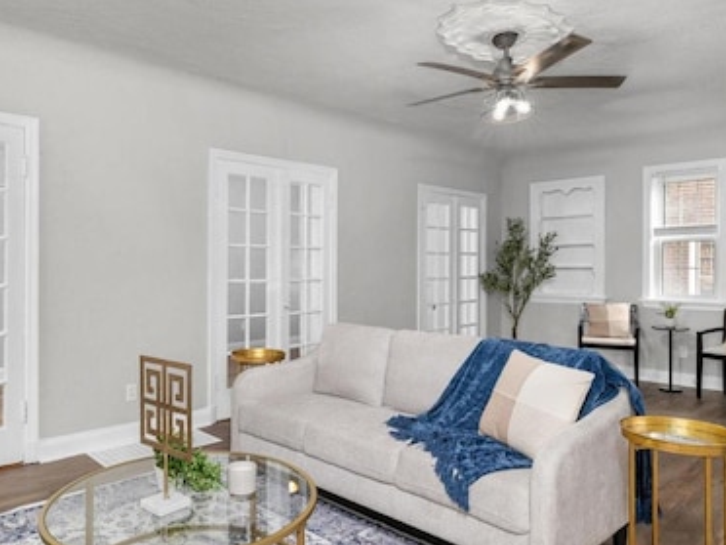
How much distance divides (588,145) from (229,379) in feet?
16.2

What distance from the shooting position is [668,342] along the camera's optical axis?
6496 mm

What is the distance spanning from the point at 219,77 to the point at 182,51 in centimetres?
53

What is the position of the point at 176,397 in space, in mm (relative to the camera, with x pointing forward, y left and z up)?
(2229, 733, -488)

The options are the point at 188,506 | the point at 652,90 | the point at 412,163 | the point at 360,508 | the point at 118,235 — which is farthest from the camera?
the point at 412,163

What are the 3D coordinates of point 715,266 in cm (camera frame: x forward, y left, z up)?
(630, -362, 6)

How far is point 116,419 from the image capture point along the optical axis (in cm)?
392

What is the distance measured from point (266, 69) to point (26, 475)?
313 cm

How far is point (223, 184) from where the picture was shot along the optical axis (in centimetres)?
457

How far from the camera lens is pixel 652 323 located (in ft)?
21.6

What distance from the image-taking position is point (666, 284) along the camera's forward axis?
6642mm

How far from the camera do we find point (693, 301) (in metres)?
6.39

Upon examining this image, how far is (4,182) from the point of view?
3.41m

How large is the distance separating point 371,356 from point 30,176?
2.38 meters

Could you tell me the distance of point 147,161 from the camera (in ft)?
13.4

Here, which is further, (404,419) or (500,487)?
(404,419)

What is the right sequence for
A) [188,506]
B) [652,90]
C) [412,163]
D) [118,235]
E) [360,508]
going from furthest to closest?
[412,163], [652,90], [118,235], [360,508], [188,506]

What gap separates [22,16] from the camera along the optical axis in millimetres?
3260

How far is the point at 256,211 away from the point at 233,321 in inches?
36.9

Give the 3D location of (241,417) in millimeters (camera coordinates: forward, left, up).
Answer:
(3363, 722, -844)

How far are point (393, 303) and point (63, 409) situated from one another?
3.39 meters

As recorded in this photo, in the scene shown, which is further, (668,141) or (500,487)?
(668,141)

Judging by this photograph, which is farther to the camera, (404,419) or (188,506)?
(404,419)
